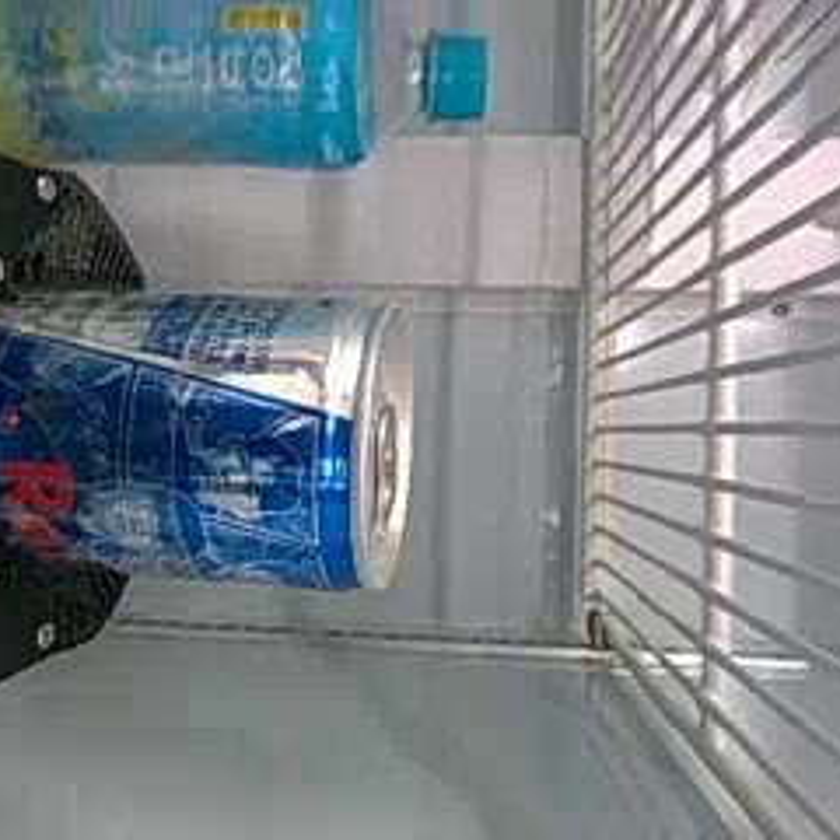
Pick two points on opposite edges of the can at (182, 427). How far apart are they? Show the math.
Actual size ≈ 4.9 cm
Edge pixels: (182, 295), (182, 572)
Size in pixels = 572 − 295 = 277 px
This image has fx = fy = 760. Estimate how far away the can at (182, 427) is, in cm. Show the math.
Depth = focal length × actual size / size in pixels = 760 × 4.9 / 277 = 13.4 cm
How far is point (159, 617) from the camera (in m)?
0.420
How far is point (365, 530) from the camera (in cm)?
12.8
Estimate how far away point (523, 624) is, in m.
0.420
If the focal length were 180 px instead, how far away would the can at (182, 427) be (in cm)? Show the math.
Depth = focal length × actual size / size in pixels = 180 × 4.9 / 277 = 3.2 cm
